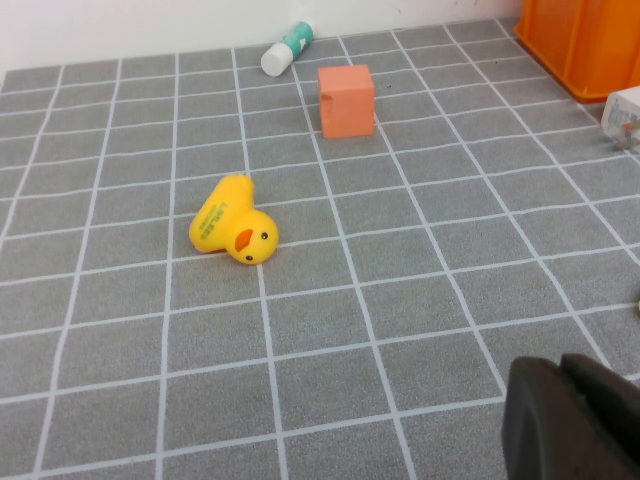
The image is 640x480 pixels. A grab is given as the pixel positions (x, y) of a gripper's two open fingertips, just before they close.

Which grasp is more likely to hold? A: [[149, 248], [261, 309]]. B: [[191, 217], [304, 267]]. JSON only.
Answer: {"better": "B", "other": "misses"}

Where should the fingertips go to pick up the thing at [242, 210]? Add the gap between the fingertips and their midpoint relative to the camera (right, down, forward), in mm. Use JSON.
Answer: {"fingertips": [[173, 252], [296, 231]], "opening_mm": 68, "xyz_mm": [-45, -4, 335]}

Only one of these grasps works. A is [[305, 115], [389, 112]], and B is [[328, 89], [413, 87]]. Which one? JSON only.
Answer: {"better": "A", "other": "misses"}

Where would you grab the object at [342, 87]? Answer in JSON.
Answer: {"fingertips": [[306, 116], [385, 111]]}

